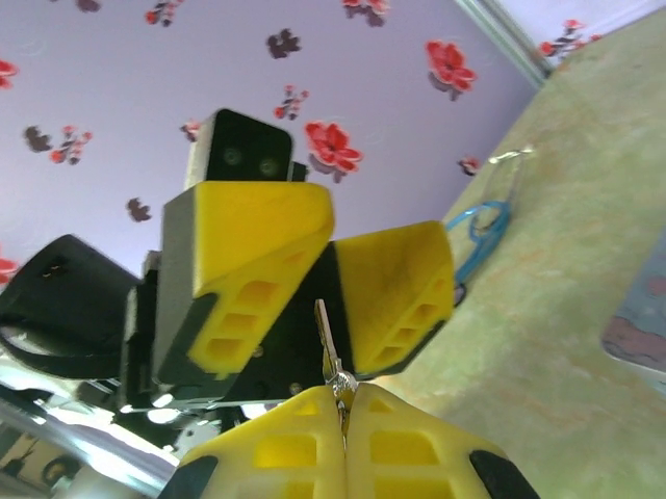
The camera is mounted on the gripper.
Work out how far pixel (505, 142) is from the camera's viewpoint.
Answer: 70 cm
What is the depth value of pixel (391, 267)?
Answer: 15 cm
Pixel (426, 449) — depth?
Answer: 7 cm
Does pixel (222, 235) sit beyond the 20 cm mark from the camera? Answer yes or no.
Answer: no
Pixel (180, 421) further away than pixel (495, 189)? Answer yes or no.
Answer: no
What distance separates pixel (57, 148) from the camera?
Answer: 62 cm
